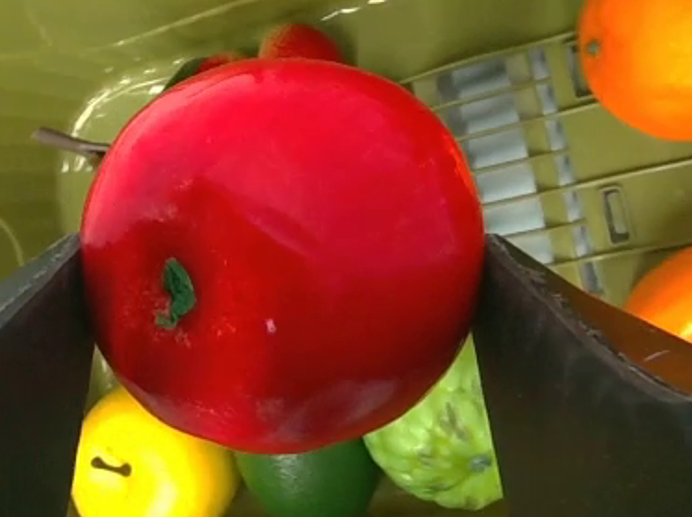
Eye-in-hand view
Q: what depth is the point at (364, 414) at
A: Approximately 5.0 inches.
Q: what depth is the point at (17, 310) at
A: Approximately 4.0 inches.
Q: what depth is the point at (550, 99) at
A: Approximately 11.8 inches.
